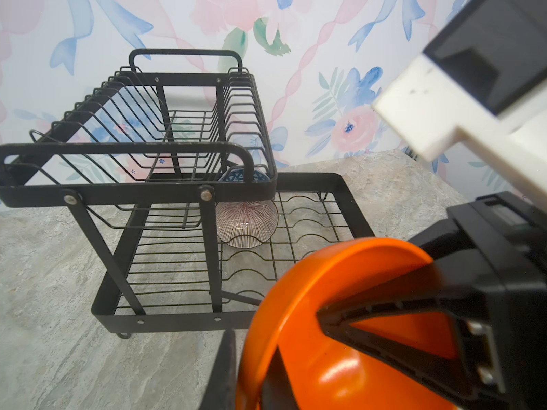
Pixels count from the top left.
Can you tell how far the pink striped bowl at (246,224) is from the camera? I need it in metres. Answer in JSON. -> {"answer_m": 0.43}
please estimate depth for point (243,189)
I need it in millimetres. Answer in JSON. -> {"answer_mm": 170}
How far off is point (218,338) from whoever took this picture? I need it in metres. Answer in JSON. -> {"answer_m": 0.32}
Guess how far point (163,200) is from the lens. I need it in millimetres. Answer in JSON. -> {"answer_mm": 164}
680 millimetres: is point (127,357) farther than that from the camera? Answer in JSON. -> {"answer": false}
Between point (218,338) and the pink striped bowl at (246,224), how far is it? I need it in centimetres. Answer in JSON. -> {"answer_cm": 19}
